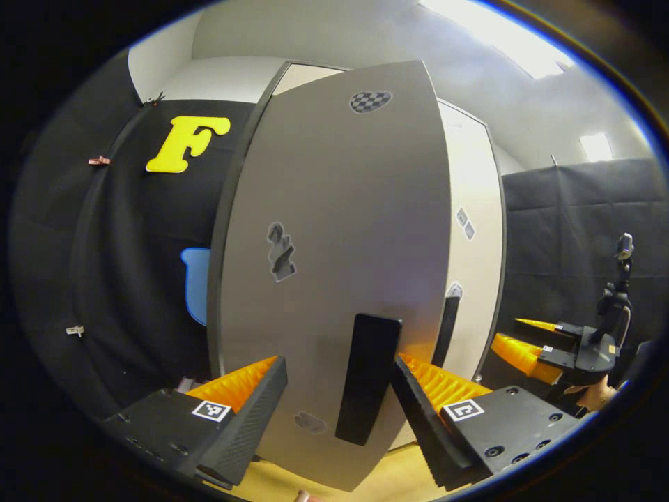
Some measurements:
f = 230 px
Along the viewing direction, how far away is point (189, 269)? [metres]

0.696 metres

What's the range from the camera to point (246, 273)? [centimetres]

26.0 centimetres

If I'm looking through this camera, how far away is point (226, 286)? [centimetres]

27.9 centimetres

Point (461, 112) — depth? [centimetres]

40.3 centimetres

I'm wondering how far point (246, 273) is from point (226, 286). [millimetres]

51 millimetres

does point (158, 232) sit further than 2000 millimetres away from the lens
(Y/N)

N

